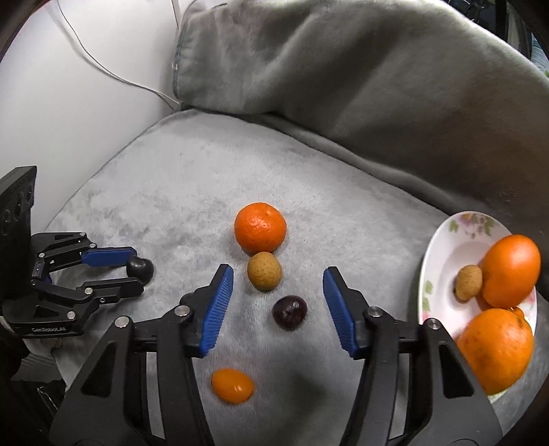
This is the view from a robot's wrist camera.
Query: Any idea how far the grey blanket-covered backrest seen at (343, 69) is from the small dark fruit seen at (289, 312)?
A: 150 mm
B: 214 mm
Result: B
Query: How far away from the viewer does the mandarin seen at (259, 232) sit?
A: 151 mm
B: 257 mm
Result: A
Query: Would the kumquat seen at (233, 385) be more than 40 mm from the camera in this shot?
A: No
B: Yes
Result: B
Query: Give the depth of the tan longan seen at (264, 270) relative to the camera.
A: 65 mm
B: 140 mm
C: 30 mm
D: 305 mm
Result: B
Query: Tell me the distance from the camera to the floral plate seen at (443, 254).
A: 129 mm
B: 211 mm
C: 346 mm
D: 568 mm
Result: A
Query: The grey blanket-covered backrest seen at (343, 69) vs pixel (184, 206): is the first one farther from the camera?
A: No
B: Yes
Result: A
